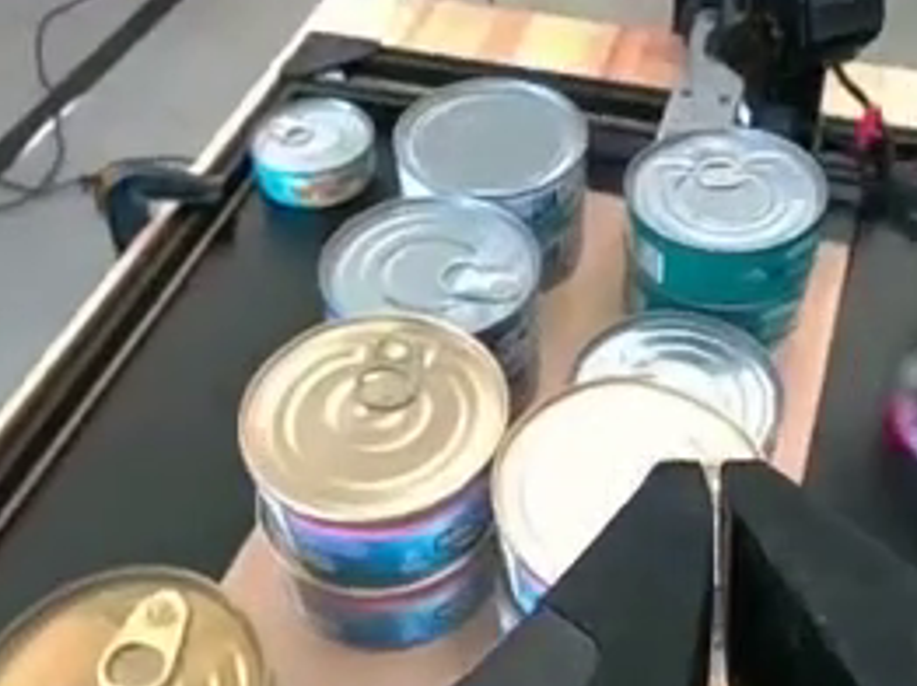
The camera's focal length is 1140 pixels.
So how far is the silver-lidded tin @ (x=488, y=141) from the gold-lidded tin @ (x=124, y=663) (mm)?
Approx. 264 millimeters
Give me the width of the silver tin @ (x=316, y=134), please. Report lengths in mm.
Approx. 81 millimeters
what is distance of the gold-lidded tin @ (x=124, y=663) to the camera
Report lengths in mm.
Approx. 327 millimeters
closer to camera: the silver tin @ (x=316, y=134) or the silver-lidded tin @ (x=488, y=141)?
The silver-lidded tin
